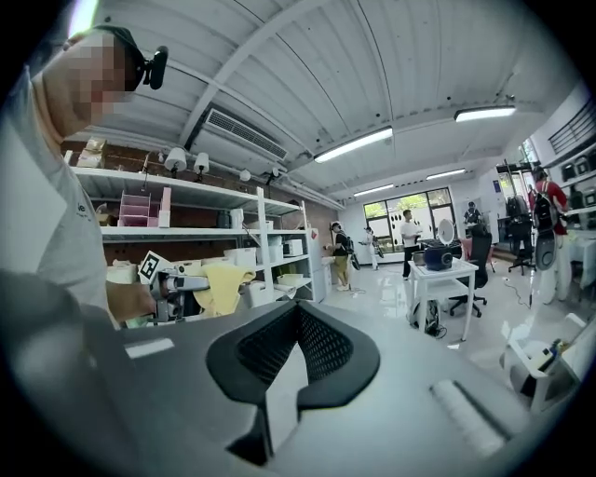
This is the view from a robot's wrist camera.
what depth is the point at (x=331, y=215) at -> 5.56 m
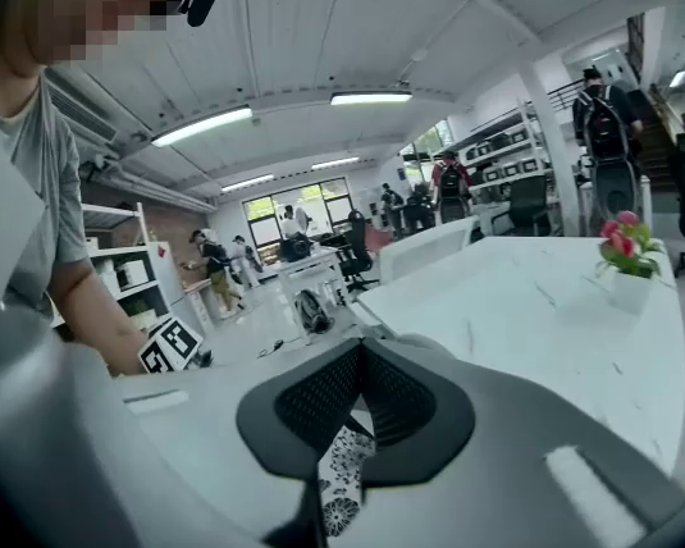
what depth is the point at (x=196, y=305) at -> 2.89 m
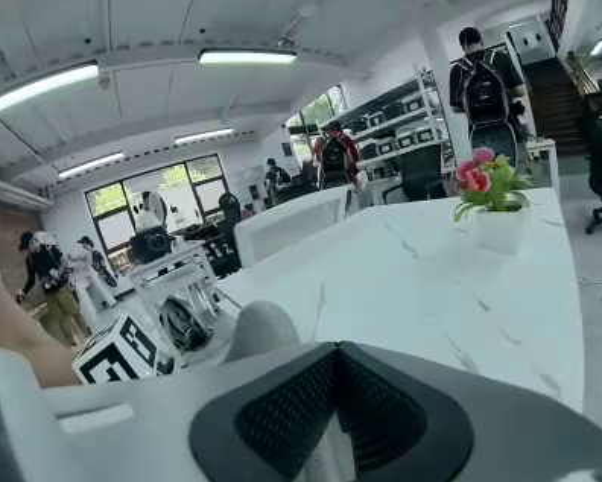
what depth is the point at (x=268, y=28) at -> 2.17 m
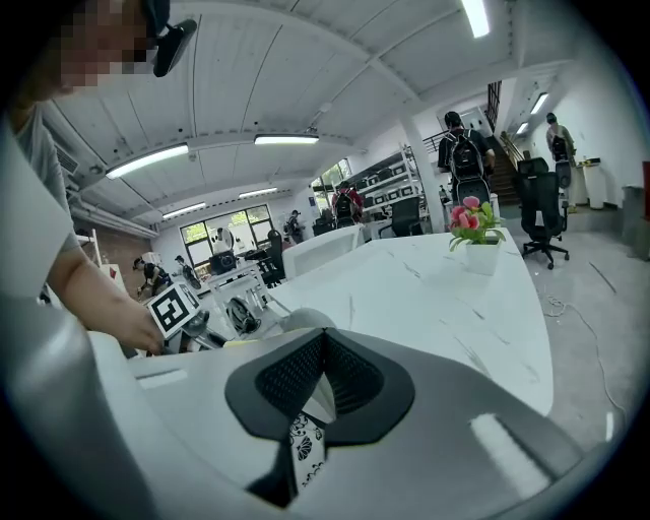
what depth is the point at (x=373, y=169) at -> 3.01 m
